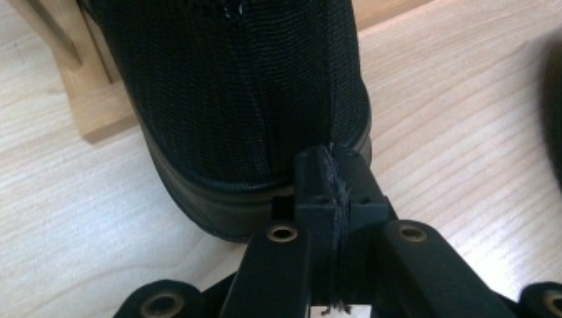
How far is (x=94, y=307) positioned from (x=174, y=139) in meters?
0.093

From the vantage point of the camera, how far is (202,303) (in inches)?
2.40

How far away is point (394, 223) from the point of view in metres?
0.078

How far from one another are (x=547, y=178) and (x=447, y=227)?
0.192 feet

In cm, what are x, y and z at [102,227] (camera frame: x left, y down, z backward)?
(7.8, 3.0, -16.0)

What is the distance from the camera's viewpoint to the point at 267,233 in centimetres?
7.5

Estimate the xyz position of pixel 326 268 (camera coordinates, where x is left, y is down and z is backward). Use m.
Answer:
(-0.010, 0.026, -0.083)

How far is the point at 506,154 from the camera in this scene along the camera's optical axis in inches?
6.87

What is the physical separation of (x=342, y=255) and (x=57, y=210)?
0.457 ft

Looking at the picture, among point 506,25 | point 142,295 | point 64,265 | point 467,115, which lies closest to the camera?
point 142,295

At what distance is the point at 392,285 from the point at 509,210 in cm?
12.7

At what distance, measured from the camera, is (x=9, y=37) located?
0.199 m

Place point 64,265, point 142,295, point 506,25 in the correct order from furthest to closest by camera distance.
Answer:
point 506,25, point 64,265, point 142,295

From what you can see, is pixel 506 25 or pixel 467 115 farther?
pixel 506 25

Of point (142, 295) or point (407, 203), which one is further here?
point (407, 203)

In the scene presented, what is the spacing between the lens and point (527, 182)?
16.9cm

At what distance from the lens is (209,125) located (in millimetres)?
95

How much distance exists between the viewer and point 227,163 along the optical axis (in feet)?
0.335

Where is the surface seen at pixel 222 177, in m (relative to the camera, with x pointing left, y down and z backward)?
(0.017, 0.005, -0.107)

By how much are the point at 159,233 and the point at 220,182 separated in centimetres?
6.7

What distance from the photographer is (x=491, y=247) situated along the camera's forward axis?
15.8cm

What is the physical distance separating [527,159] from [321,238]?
0.146 meters

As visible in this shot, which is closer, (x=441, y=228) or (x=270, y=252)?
(x=270, y=252)
